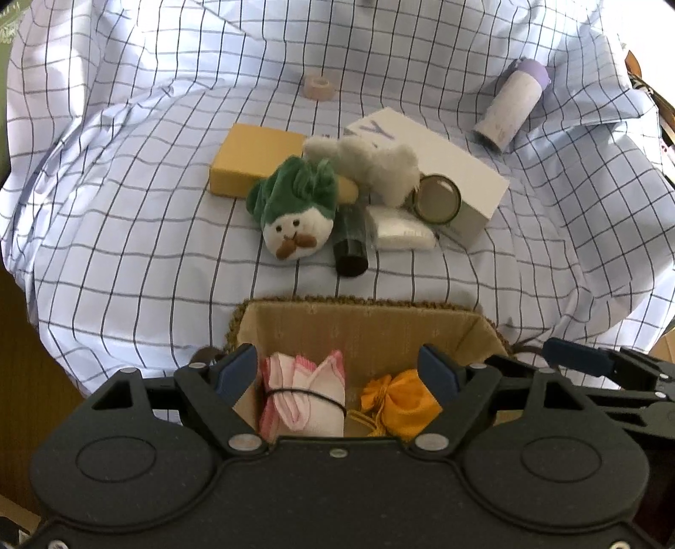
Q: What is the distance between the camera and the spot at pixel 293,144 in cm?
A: 31.3cm
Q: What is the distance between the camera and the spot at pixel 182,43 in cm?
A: 33.8cm
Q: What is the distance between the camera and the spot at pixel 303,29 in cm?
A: 38.1cm
